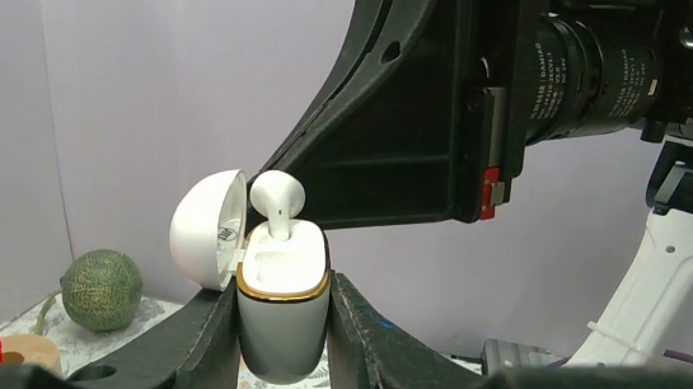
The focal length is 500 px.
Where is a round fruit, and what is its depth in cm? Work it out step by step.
Location: (98, 287)
Opposite edges: (86, 253), (88, 331)
Apparent span = sqrt((88 - 86)^2 + (331 - 253)^2) = 78 px
Actual span ≈ 11.4 cm
Depth = focal length * actual span / apparent span = 500 * 11.4 / 78 = 73.1 cm
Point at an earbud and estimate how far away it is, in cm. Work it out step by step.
Location: (276, 198)
Opposite edges: (250, 192), (298, 213)
Apparent span = sqrt((298 - 250)^2 + (213 - 192)^2) = 52 px
Actual span ≈ 1.6 cm
Depth = focal length * actual span / apparent span = 500 * 1.6 / 52 = 15.4 cm
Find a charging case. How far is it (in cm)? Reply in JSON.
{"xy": [284, 323], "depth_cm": 11.3}
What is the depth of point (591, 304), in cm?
70.3
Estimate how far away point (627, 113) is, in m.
0.231
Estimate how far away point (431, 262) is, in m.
0.745
